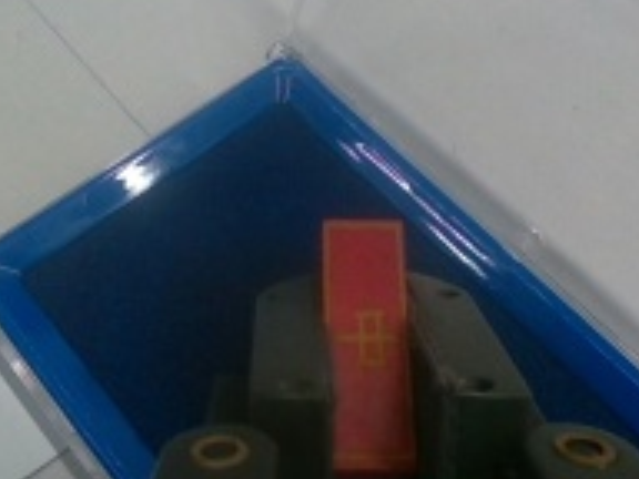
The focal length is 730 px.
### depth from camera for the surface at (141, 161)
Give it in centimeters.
14.7 centimeters

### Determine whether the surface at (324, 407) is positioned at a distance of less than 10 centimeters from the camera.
yes

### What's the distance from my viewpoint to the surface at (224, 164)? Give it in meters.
0.149 meters

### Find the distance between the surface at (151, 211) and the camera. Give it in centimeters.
14.3 centimeters

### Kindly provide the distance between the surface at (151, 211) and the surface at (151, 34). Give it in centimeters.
6.5 centimeters

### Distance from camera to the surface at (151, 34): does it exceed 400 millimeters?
no

